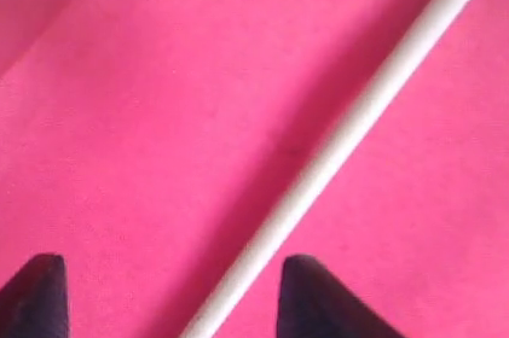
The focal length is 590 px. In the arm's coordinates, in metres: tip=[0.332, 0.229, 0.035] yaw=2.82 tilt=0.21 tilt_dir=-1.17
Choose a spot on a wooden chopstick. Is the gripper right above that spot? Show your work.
Wooden chopstick: at (330, 157)
Spot straight below the gripper: (195, 222)
Offset right in the image ≈ 0.034 m
Offset up in the image ≈ 0.021 m
Image right, in the arm's axes = (cos(yaw), sin(yaw)) = (cos(2.82), sin(2.82)) = (-0.949, 0.316)
Image up, in the arm's axes = (-sin(yaw), cos(yaw)) = (-0.316, -0.949)
Move = offset right × image right + offset up × image up = 0.034 × (-0.949, 0.316) + 0.021 × (-0.316, -0.949) = (-0.039, -0.009) m
Goal = tip + move = (0.332, 0.229) + (-0.039, -0.009) = (0.293, 0.220) m
Length of the move = √((-0.039)² + (-0.009)²) = 0.040 m
Lined up (within 0.02 m)? 0.040 ≥ 0.02, so no
